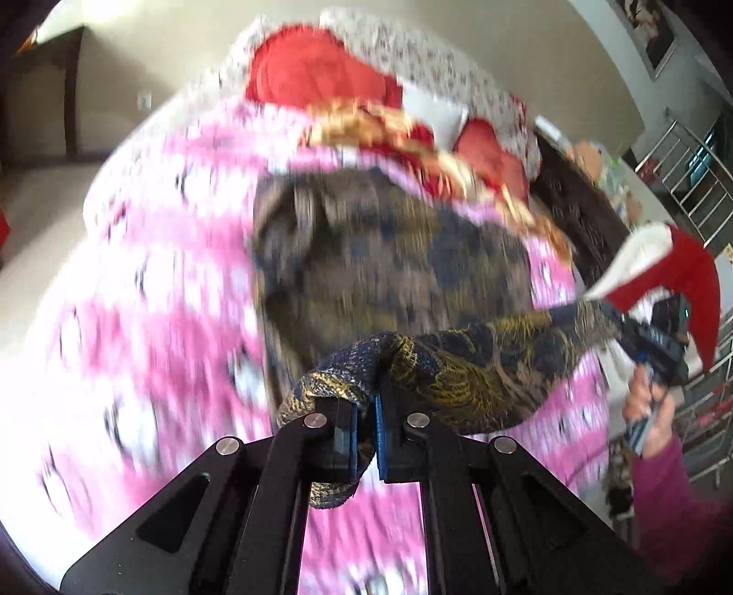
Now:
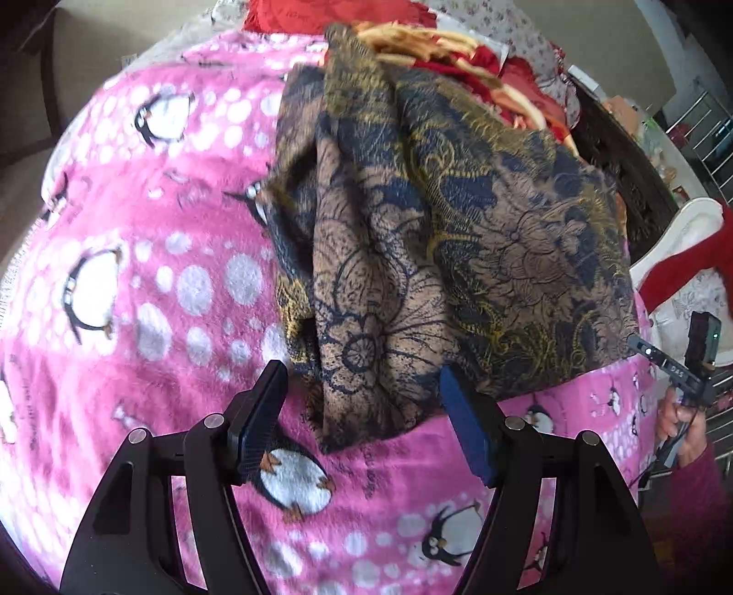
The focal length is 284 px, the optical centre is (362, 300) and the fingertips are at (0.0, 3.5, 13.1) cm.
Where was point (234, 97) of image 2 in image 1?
[237, 177]
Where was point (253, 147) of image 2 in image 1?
[248, 215]
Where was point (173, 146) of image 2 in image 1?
[200, 206]
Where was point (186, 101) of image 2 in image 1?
[208, 177]
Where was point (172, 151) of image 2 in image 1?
[200, 209]
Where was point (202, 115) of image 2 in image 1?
[218, 188]
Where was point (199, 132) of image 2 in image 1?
[216, 199]
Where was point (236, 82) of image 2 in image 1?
[238, 164]
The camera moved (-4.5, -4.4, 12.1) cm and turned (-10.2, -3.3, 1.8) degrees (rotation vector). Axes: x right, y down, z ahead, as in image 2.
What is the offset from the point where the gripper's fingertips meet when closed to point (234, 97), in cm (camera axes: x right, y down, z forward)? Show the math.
Same point in image 1: (237, 177)
Lens distortion: too large to triangulate
Depth ≈ 14.7 cm
Right of the camera ≈ -9.1 cm
Down from the camera ≈ -14.4 cm
Offset = (right, down, depth) − fingertips = (-9.1, -14.4, 14.7) − (0.0, 3.5, 13.1) = (-9.1, -17.9, 1.6) cm
Would the fingertips close on that exact spot? no
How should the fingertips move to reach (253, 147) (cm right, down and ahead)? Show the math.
Same point in image 1: (248, 215)
Lens distortion: too large to triangulate
Depth ≈ 14.9 cm
Right of the camera ≈ -6.8 cm
Down from the camera ≈ -9.5 cm
Offset = (right, down, depth) − fingertips = (-6.8, -9.5, 14.9) − (0.0, 3.5, 13.1) = (-6.8, -13.0, 1.8) cm
Would the fingertips close on that exact spot? no
